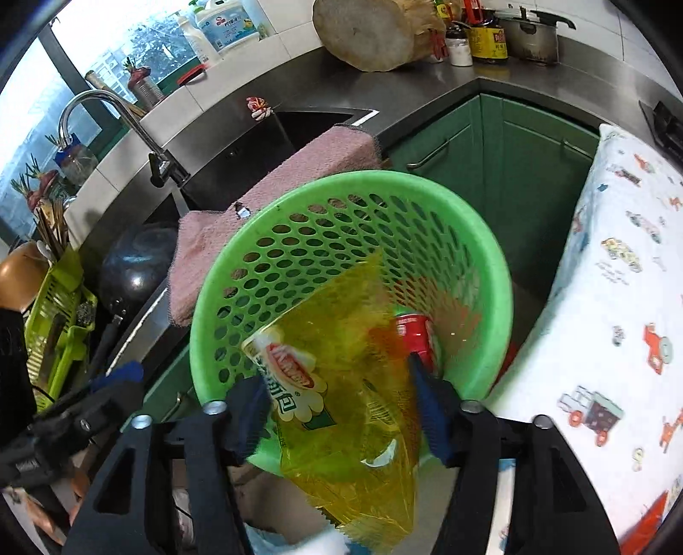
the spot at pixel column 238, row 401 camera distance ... 8 centimeters.
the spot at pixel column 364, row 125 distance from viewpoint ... 36 centimeters.
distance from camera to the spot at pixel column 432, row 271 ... 28 centimeters.
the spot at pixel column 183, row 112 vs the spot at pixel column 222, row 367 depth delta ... 28 centimeters.
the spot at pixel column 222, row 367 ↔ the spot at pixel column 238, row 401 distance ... 15 centimeters.
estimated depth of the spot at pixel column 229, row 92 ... 54 centimeters.
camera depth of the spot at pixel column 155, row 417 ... 33 centimeters.
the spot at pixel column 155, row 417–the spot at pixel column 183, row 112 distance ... 73 centimeters.
